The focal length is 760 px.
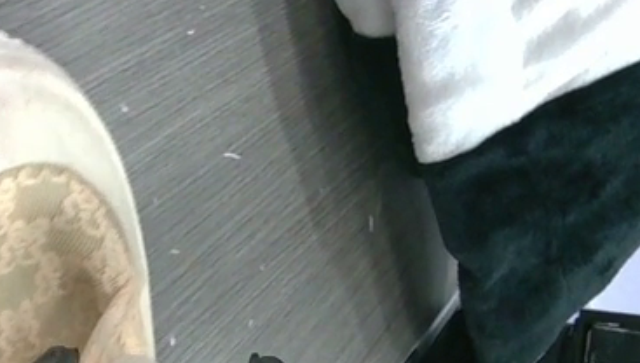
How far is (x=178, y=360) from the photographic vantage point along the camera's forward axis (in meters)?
0.273

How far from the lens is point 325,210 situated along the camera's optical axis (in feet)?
1.192

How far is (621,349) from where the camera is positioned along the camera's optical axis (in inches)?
17.04

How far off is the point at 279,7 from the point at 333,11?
0.144 feet

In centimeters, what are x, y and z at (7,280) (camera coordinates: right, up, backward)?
(-7.3, -2.3, -16.6)

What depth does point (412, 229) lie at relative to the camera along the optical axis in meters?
0.449

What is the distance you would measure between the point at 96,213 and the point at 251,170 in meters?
0.141

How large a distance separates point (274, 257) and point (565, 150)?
0.425 ft

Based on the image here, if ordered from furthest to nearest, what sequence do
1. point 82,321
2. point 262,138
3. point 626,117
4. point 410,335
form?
point 410,335 > point 626,117 > point 262,138 > point 82,321

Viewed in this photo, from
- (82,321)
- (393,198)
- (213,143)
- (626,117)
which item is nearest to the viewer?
(82,321)

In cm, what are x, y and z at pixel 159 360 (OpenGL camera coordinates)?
(-5.8, -6.5, -26.4)

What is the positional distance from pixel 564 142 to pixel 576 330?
0.548ft

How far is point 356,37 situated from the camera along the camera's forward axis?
349 mm

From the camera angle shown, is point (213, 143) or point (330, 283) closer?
point (213, 143)

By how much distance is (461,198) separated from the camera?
0.336 meters

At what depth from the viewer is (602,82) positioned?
13.12 inches

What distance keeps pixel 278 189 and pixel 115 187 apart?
0.154 m

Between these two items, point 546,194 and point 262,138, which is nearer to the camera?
point 262,138

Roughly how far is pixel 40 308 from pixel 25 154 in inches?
1.87

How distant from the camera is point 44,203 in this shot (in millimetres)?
161

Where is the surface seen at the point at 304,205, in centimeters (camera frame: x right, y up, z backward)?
(-0.8, -1.1, -34.7)

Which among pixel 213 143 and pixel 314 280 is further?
pixel 314 280

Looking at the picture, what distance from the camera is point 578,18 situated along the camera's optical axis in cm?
30.9
